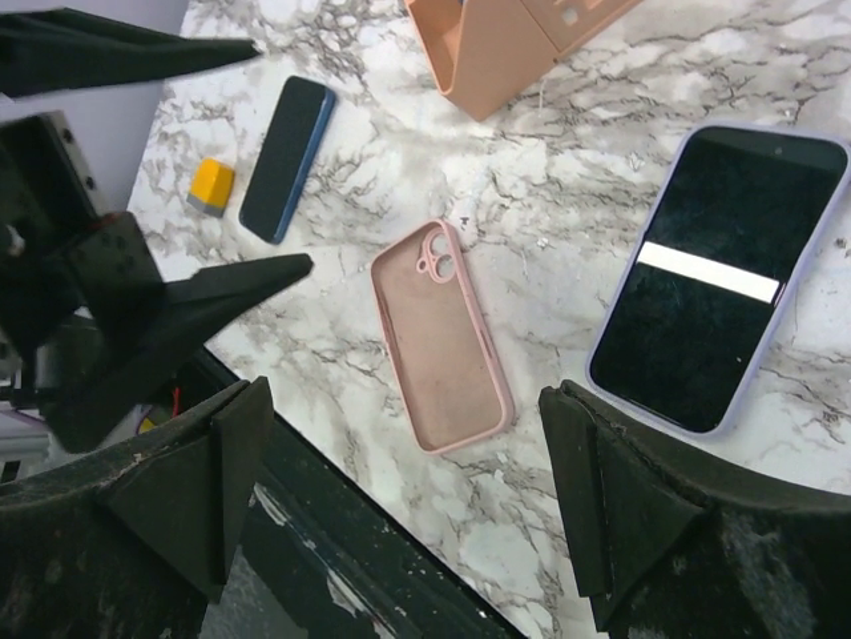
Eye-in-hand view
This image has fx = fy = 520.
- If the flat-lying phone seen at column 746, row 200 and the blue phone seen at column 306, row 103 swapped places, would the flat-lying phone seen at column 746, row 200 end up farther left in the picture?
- Yes.
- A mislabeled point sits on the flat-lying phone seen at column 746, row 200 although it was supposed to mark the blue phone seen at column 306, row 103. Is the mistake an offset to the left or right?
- Right.
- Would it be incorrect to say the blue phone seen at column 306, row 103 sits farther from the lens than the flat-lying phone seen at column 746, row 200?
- No.
